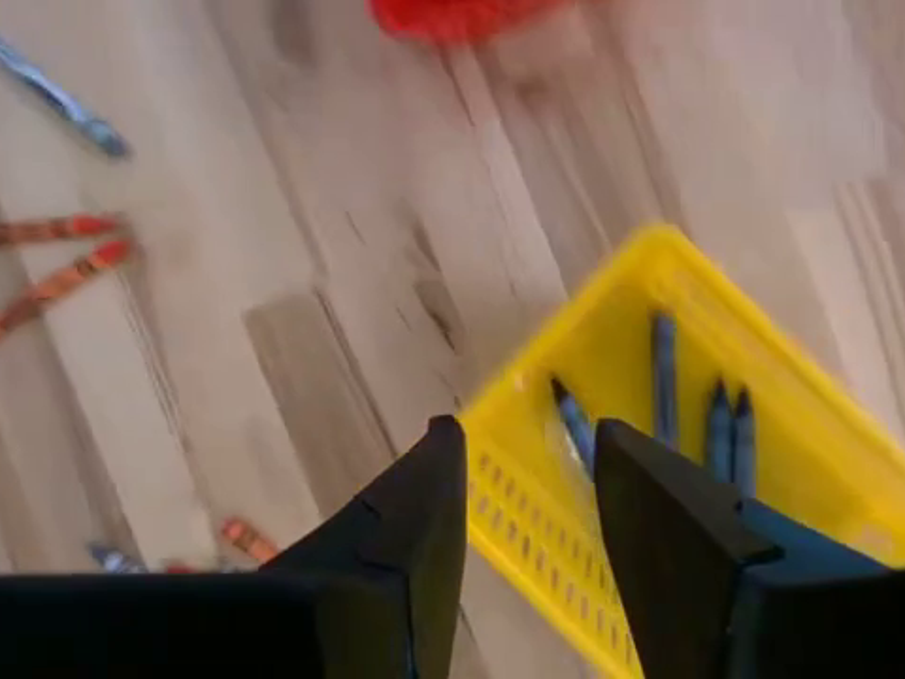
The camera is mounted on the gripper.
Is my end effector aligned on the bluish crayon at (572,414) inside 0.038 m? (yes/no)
no

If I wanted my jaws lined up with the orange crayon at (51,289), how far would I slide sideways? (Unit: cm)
I'd say 20.3 cm left.

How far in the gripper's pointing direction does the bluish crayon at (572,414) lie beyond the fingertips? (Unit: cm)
Around 12.0 cm forward.

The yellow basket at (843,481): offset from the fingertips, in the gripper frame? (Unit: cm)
It's 12.8 cm right, 7.6 cm down and 10.3 cm forward.

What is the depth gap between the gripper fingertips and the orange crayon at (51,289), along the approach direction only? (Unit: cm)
Close to 16.4 cm.

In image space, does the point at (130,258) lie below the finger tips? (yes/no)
No.

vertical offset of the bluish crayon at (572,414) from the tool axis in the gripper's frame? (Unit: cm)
The gripper's vertical error to the bluish crayon at (572,414), expressed in its own frame, is 5.6 cm down.

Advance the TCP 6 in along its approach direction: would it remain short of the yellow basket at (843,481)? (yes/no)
no

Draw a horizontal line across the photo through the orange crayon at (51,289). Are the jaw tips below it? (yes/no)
Yes.

